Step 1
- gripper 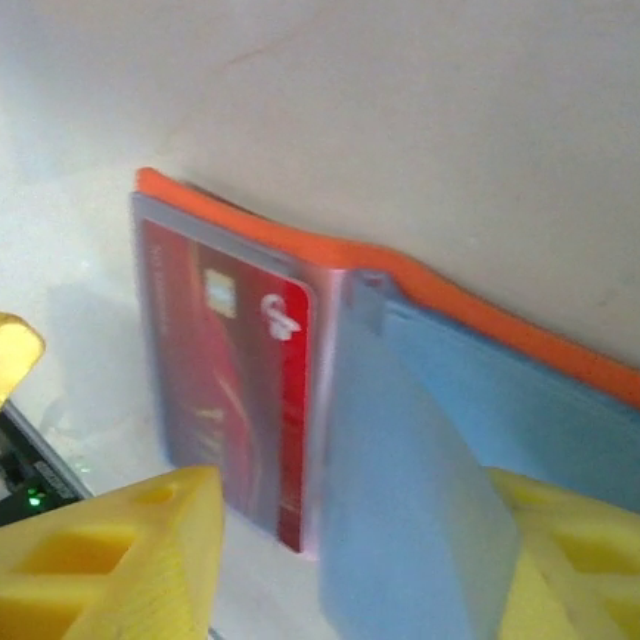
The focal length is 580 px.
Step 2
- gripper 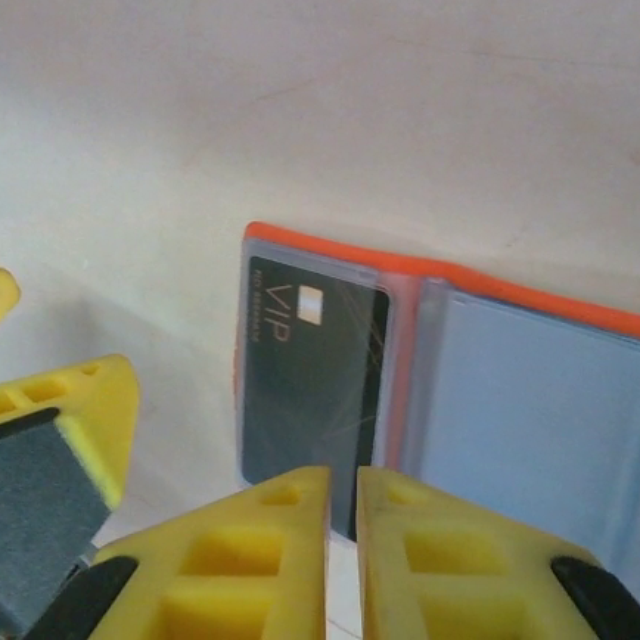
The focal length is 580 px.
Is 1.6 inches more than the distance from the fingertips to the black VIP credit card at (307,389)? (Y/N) N.
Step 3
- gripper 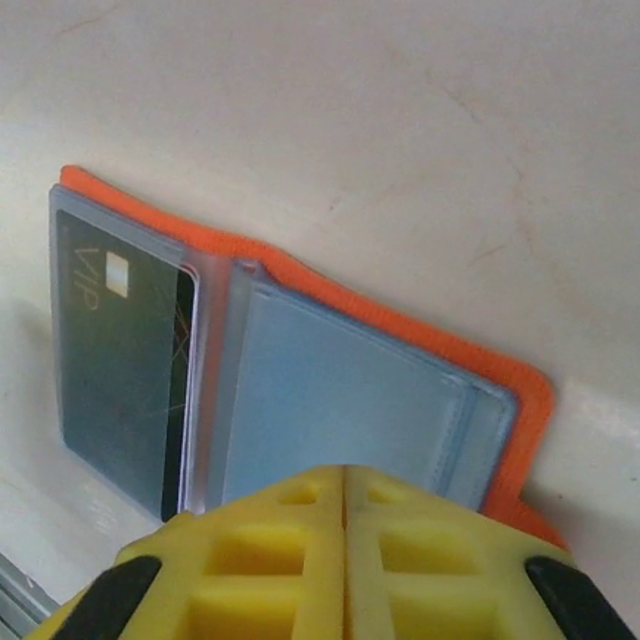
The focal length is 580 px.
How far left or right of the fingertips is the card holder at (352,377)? Best guess: 0.1 inches to the right.
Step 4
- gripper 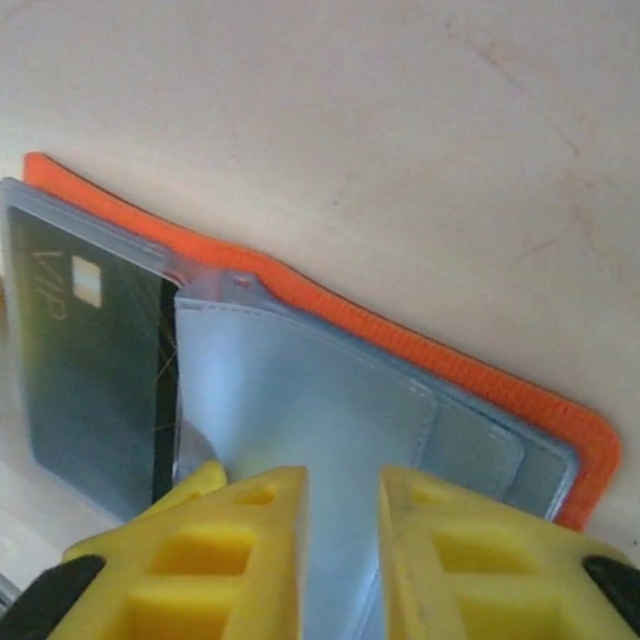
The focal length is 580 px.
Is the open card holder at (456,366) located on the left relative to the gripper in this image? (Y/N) N.
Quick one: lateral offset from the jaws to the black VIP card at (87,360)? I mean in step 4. Looks like 2.5 inches to the left.
